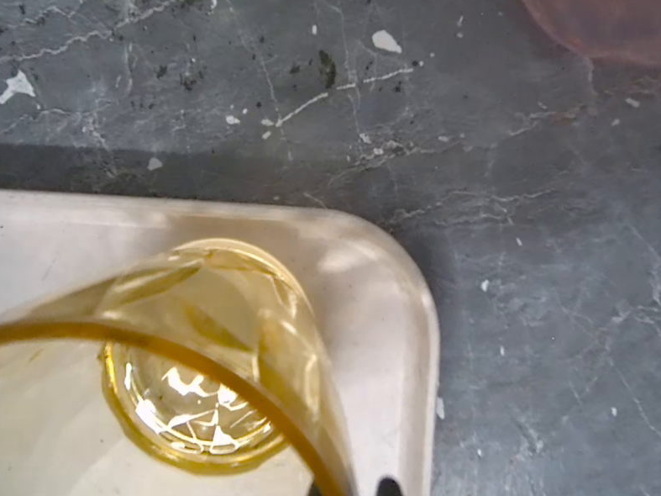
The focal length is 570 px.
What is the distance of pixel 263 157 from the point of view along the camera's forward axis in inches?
6.67

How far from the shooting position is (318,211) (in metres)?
0.16

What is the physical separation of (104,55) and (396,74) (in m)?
0.09

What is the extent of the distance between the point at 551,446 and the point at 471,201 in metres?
0.08

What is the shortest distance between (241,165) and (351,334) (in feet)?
0.19

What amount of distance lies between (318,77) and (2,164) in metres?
0.10

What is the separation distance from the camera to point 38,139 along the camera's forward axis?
0.17 m

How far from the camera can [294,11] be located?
0.16 m

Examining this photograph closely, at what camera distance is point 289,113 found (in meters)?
0.17

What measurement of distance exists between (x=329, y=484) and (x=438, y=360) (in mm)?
97

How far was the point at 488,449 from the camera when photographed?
7.12 inches

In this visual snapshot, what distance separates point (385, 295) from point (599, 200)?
7.0cm

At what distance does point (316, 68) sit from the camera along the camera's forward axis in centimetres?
16.4

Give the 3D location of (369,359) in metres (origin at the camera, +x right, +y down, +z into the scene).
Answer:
(0.012, 0.030, 0.174)

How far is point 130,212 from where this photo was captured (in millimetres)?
170

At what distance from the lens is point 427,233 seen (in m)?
0.17

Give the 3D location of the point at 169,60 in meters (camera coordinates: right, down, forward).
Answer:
(-0.048, -0.053, 0.166)

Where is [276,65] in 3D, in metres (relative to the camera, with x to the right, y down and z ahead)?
(-0.016, -0.051, 0.164)
